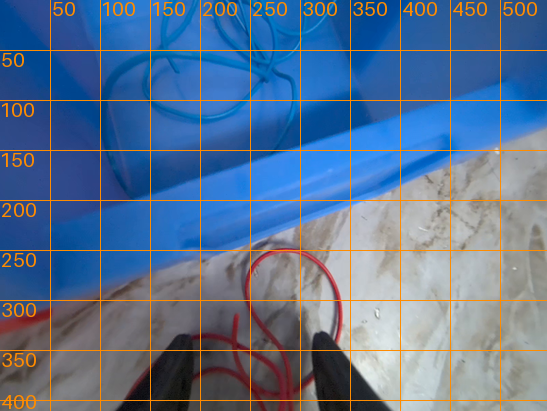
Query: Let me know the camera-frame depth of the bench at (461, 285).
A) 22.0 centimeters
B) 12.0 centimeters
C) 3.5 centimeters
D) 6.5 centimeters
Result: B) 12.0 centimeters
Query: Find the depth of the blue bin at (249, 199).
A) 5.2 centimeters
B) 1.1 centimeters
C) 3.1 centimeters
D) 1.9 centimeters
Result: A) 5.2 centimeters
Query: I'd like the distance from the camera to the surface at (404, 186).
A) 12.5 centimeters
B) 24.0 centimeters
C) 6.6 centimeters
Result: A) 12.5 centimeters
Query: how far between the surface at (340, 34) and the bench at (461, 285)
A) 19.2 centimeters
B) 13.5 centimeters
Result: B) 13.5 centimeters
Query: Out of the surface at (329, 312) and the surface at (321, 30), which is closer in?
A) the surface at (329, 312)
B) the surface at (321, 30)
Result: A) the surface at (329, 312)
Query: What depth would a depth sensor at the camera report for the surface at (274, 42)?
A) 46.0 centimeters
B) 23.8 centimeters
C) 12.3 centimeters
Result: C) 12.3 centimeters
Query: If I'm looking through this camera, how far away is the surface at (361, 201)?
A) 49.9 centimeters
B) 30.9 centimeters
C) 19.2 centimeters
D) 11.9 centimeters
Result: D) 11.9 centimeters
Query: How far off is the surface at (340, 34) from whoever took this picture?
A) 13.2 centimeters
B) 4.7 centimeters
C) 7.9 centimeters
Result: A) 13.2 centimeters
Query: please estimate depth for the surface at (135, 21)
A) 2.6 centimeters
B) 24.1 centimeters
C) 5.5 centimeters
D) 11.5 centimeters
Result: D) 11.5 centimeters
